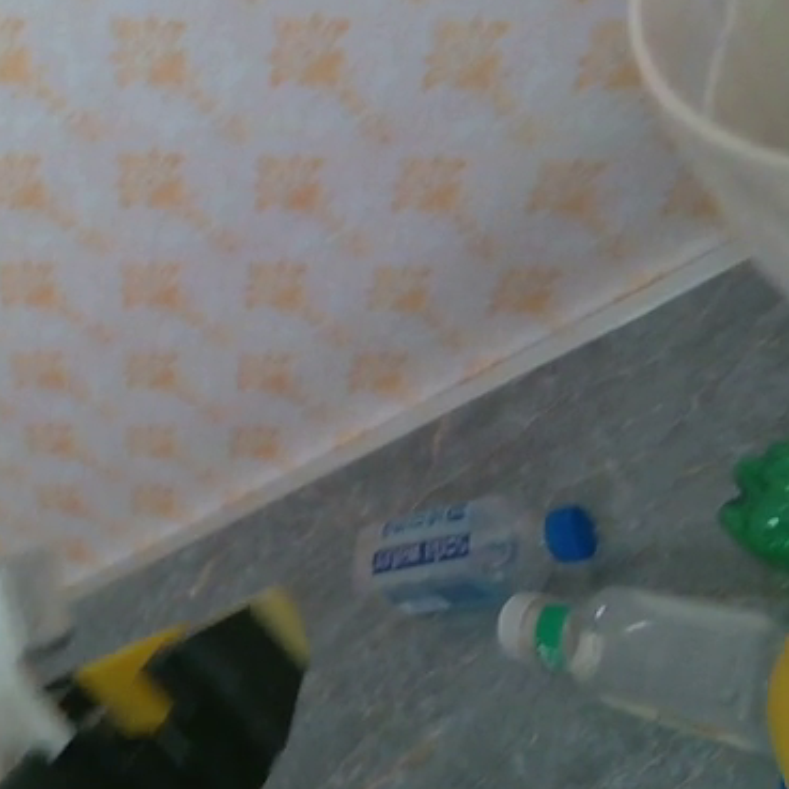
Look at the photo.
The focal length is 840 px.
If a person described the blue-capped bottle at (471, 554) as being to the left of the white-capped bottle at (685, 663) here, did they make an error? Answer: no
Which side of the blue-capped bottle at (471, 554), left or right as the camera sees it, would you poke so that it slides closer to the white-capped bottle at (685, 663)? Answer: left
Viewing this photo on a small screen that starts at the top and scrolls down, which of the blue cap at (569, 529) or the white-capped bottle at (685, 663) comes into view first? Answer: the blue cap
